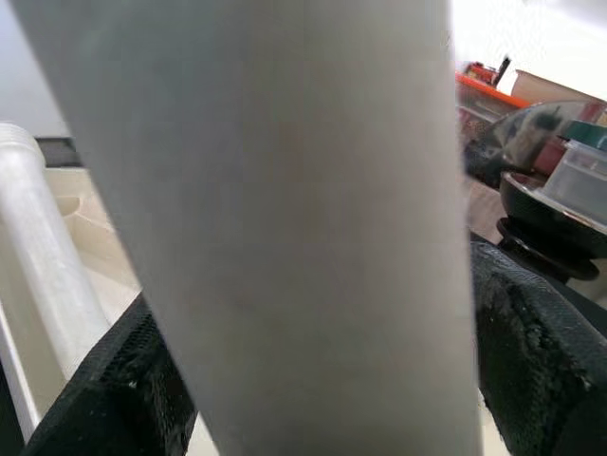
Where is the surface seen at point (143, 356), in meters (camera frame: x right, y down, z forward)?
(-0.025, 0.021, 0.061)

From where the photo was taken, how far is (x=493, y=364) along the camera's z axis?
0.071m

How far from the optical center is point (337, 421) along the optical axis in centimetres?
5.7

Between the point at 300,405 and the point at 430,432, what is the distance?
0.022 metres

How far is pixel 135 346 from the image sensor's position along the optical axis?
0.063 meters

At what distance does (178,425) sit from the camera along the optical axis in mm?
67

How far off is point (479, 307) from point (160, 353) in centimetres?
5.9

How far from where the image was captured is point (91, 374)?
0.061m

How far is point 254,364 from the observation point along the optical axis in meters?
0.059

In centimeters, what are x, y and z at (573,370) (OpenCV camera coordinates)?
(4.0, 2.2, 5.7)

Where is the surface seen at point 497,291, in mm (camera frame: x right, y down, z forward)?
(36, 12, 71)

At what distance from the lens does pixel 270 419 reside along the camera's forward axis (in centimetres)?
6.2

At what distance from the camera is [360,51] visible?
0.054 metres

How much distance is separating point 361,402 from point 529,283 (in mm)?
37

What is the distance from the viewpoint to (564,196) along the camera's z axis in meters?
0.904

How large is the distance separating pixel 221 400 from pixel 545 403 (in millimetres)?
52
